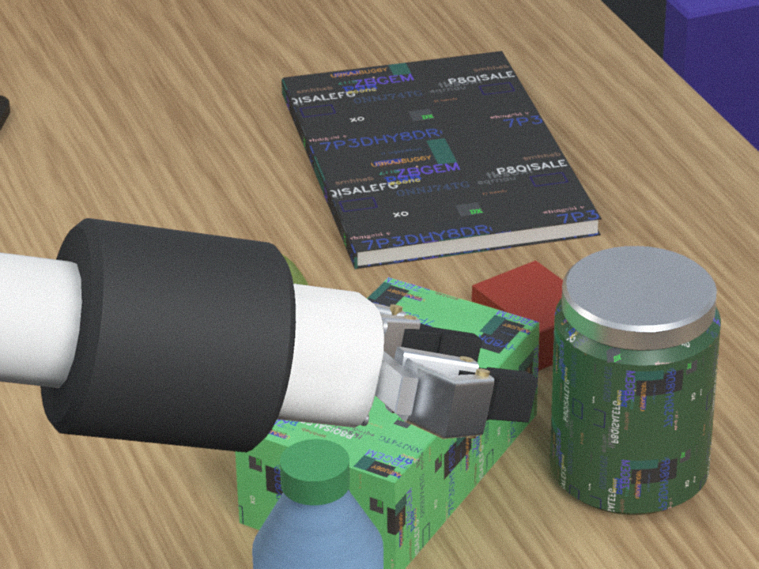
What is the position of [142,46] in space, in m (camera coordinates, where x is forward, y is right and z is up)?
(1.694, -0.168, 0.169)

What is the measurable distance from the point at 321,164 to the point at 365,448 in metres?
0.371

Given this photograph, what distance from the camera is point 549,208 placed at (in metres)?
1.479

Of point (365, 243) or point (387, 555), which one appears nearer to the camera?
point (387, 555)

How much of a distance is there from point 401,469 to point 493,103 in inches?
18.46

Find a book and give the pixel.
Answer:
[436, 160]

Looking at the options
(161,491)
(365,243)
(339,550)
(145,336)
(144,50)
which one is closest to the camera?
(145,336)

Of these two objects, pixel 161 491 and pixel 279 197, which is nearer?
pixel 161 491

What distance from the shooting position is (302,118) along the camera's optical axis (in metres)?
1.577

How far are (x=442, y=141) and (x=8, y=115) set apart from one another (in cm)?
29.7

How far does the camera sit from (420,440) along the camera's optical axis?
1.198 m

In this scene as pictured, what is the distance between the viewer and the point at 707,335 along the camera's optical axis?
120.2 centimetres

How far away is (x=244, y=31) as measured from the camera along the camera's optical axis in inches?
67.38

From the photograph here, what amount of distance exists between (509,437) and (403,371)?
0.529 meters

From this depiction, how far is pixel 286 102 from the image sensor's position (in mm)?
1618

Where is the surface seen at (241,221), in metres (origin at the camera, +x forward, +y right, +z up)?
(1.495, -0.086, 0.039)

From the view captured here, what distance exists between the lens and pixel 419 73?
1.628 m

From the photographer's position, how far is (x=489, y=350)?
126.3 centimetres
